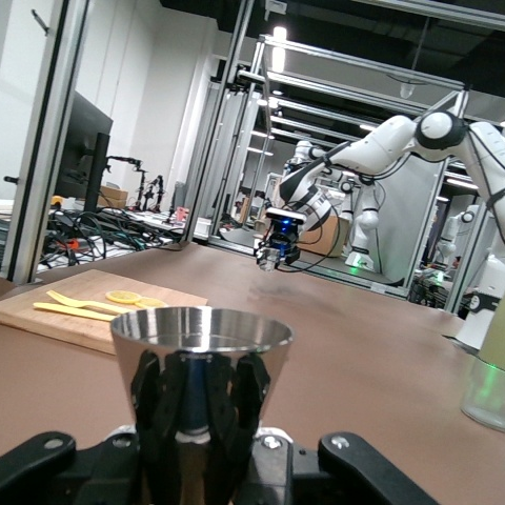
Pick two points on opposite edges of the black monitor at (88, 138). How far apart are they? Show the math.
Physical size ≈ 30.9 cm
Edge pixels: (76, 197), (95, 106)
Size in the image = √((95 − 76)² + (197 − 106)²) = 93 px
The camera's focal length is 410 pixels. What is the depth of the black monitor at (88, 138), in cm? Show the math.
Distance from the camera = focal length × physical size ÷ size in the image = 410 × 30.9 ÷ 93 = 136.2 cm
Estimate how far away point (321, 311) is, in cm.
105.3
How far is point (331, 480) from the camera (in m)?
0.098
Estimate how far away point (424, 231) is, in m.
2.356
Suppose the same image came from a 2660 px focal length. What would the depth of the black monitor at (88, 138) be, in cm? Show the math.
Distance from the camera = focal length × physical size ÷ size in the image = 2660 × 30.9 ÷ 93 = 883.8 cm
